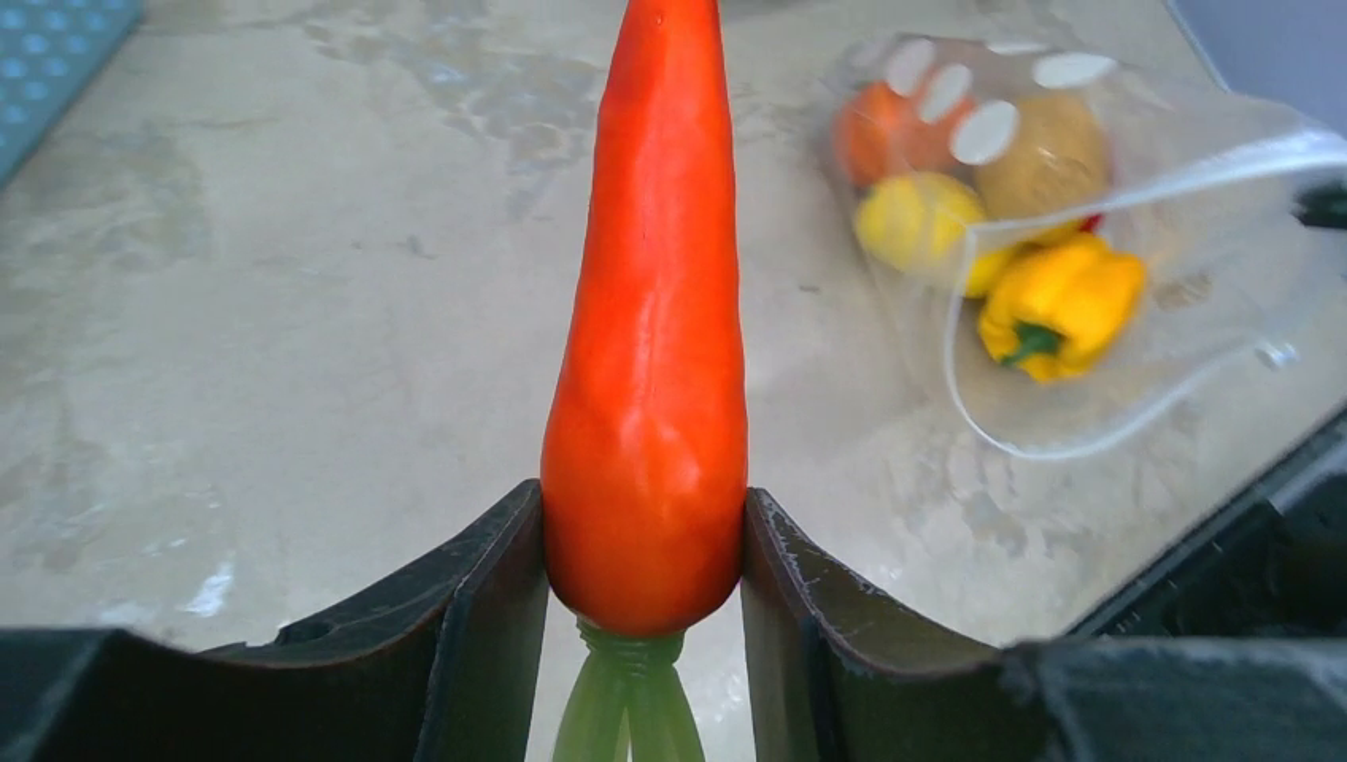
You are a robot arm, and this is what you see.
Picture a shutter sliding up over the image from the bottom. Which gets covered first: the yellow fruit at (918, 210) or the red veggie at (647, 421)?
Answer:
The red veggie
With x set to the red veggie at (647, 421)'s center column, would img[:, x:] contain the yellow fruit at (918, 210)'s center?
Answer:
Yes
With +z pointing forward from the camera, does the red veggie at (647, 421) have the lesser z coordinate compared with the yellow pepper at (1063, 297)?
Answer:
Yes
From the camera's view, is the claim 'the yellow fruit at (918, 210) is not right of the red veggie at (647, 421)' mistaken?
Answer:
Yes
